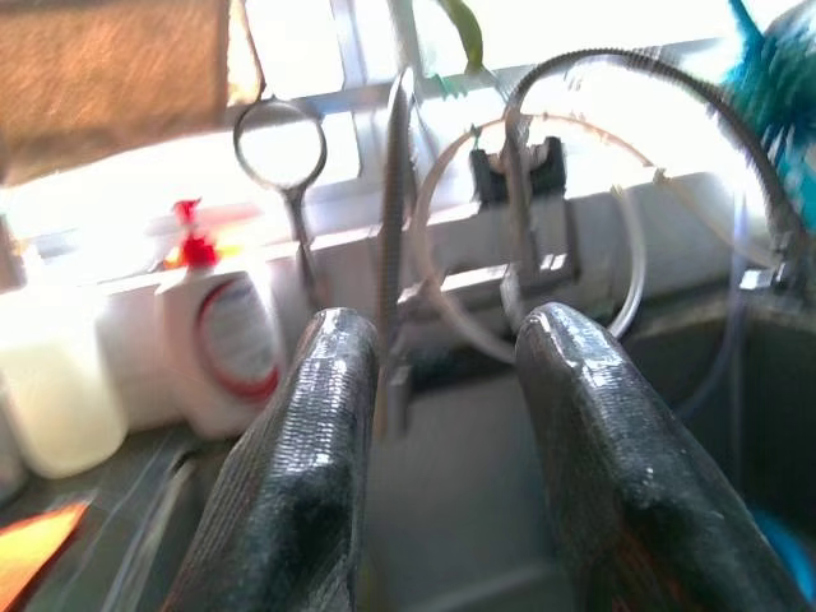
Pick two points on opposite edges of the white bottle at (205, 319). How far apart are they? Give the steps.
True size: about 9.0 cm
Endpoints: (159, 330), (274, 304)
Size in pixels = sqrt((274 - 159)^2 + (330 - 304)^2) = 118 px
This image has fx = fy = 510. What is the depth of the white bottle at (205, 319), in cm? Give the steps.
Depth = focal length * true size / size in pixels = 510 * 9.0 / 118 = 38.9 cm
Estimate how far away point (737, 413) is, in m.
0.497
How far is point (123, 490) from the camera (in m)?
0.353
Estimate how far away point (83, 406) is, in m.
0.394
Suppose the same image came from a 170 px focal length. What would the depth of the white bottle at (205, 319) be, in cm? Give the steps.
Depth = focal length * true size / size in pixels = 170 * 9.0 / 118 = 13.0 cm
